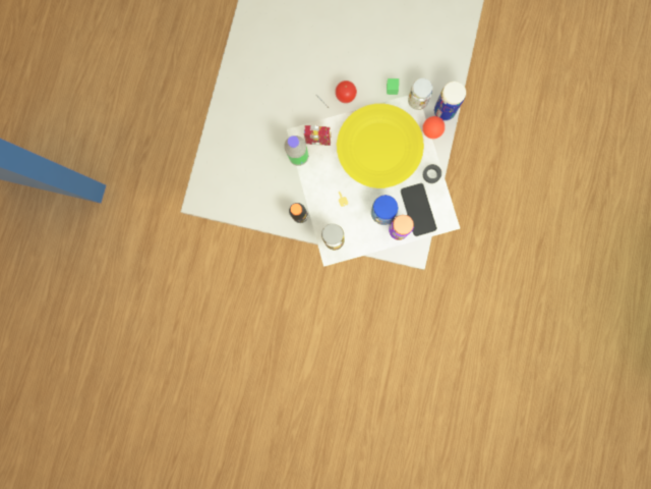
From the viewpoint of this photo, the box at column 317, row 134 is 1.3m away.
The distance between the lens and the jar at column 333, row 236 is 1.2m.
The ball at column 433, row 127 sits 1.3m from the camera.
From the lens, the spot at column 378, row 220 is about 1.3m away.
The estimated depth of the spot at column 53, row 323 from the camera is 2.1m.
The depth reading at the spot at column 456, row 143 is 2.1m.
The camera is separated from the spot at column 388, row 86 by 1.4m.
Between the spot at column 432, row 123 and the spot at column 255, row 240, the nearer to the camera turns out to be the spot at column 432, row 123.
